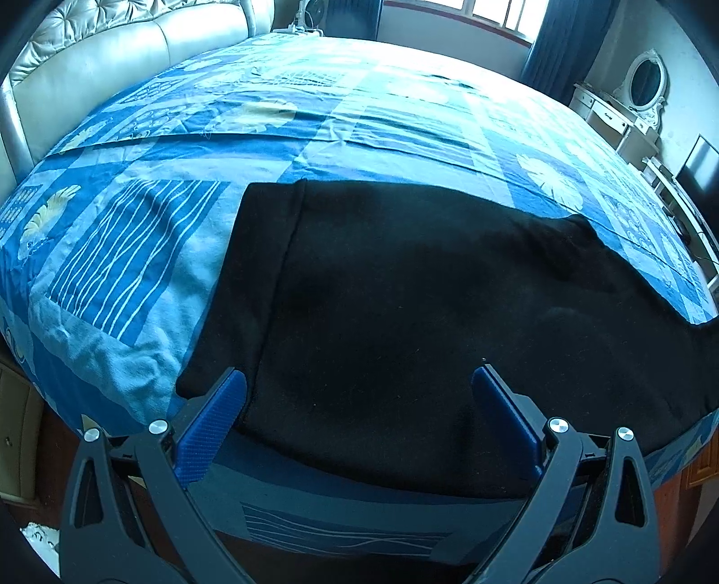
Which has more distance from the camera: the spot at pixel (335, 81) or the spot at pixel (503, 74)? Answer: spot at pixel (503, 74)
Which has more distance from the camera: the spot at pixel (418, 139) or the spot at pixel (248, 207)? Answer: spot at pixel (418, 139)
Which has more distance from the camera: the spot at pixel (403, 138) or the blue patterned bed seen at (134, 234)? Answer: spot at pixel (403, 138)
